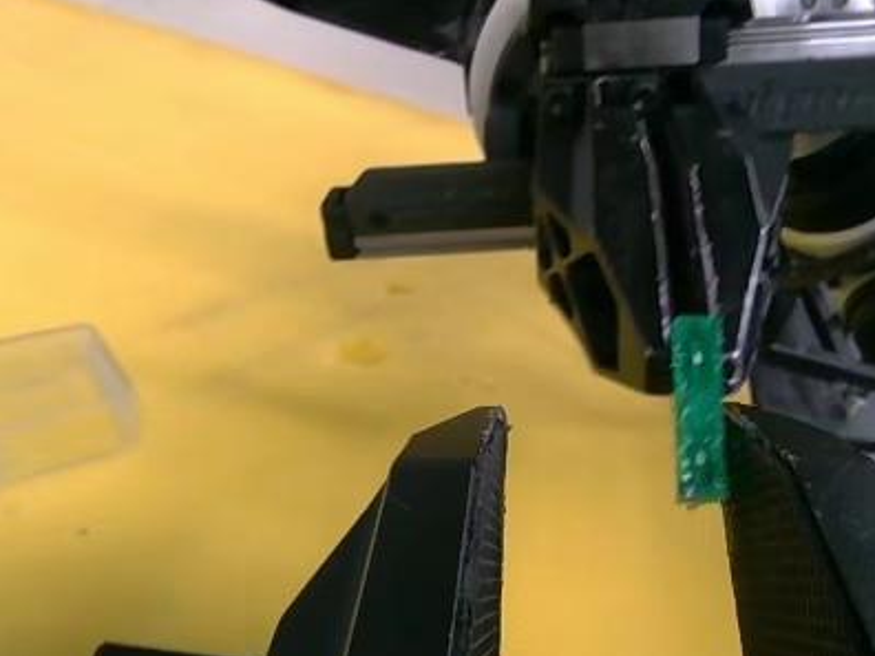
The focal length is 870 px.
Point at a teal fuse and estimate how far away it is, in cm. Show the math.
Location: (697, 336)
Endpoints: (697, 316), (701, 502)
Span in the image = √((701 − 697)² + (502 − 316)²) = 186 px
Actual span ≈ 1.9 cm
Distance from the camera = focal length × actual span / span in the image = 870 × 1.9 / 186 = 8.9 cm
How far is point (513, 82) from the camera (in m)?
0.150
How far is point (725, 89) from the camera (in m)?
0.139
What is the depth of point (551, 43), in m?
0.135
